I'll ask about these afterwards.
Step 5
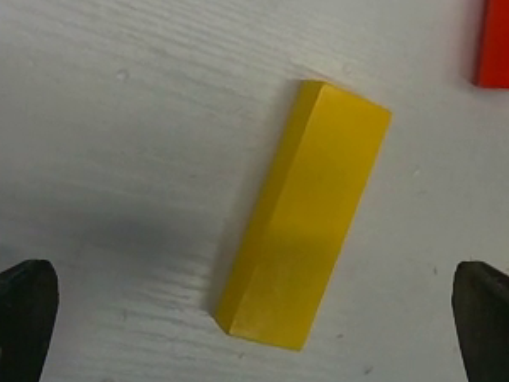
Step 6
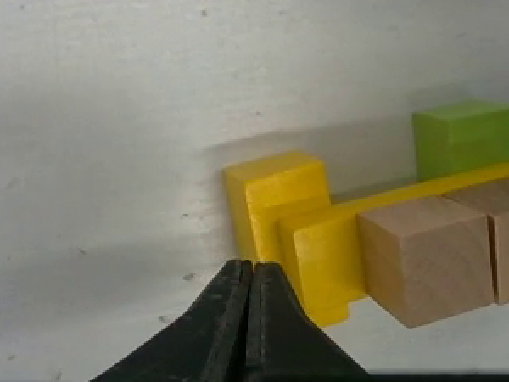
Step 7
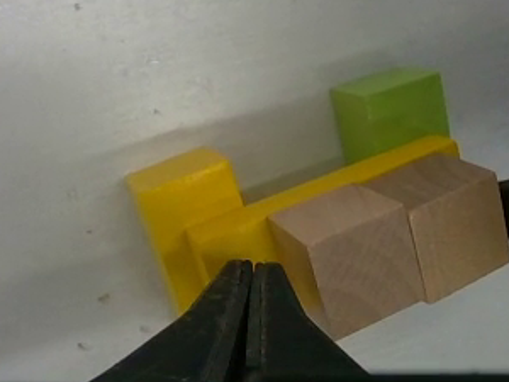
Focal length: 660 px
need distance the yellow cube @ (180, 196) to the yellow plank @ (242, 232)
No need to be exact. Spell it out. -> Two centimetres
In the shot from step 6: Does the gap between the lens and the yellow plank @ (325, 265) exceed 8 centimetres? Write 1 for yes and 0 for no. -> 1
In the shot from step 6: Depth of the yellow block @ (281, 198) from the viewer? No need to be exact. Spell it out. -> Nineteen centimetres
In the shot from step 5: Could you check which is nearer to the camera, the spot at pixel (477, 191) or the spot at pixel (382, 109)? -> The spot at pixel (382, 109)
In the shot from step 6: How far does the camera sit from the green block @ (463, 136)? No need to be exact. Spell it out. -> Twenty centimetres
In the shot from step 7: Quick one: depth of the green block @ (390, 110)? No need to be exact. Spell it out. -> Eighteen centimetres
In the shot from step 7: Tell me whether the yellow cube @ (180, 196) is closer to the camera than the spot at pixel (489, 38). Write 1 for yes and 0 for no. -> 1
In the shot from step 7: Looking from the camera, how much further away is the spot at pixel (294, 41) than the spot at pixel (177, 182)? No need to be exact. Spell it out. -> Three centimetres
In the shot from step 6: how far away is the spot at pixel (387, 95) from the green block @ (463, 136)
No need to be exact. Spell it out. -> Three centimetres
